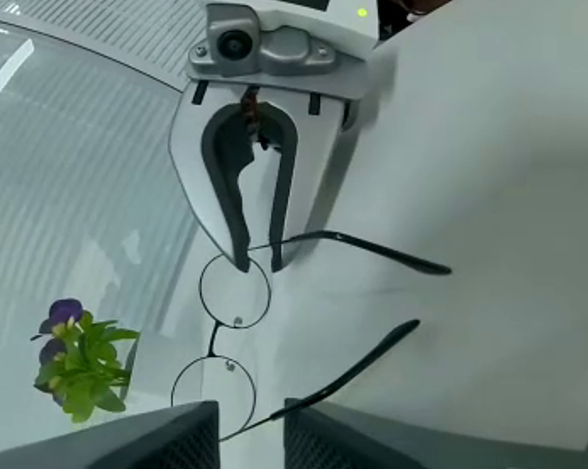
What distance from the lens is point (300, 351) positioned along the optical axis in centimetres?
13.7

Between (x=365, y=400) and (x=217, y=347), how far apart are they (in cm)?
16.1

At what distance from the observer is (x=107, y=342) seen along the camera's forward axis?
0.588 ft

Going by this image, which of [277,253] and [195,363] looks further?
[195,363]

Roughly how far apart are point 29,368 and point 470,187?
63.5cm

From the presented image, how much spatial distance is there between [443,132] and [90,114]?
594 millimetres

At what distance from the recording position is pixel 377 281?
0.403ft

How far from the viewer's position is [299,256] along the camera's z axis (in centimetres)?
18.2

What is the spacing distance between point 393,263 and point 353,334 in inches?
1.55

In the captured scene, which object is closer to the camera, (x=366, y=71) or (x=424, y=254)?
(x=424, y=254)

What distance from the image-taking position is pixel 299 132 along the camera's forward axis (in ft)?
0.448

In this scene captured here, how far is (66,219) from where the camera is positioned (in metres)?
0.366

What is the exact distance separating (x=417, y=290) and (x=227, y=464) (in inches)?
6.60

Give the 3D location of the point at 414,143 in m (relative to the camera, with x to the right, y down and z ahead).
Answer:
(0.070, -0.054, 0.144)

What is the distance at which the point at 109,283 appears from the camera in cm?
39.6

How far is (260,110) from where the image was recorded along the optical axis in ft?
0.463

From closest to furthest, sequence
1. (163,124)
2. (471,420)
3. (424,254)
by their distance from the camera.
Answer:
(471,420)
(424,254)
(163,124)

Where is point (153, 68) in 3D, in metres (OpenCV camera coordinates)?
(-0.303, -0.392, 0.491)

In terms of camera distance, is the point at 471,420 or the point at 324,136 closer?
the point at 471,420

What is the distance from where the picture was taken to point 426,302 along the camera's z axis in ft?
0.325

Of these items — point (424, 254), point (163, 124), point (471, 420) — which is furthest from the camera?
point (163, 124)

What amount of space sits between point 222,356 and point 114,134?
1.628 ft

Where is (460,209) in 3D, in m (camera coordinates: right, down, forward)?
(0.073, -0.013, 0.106)
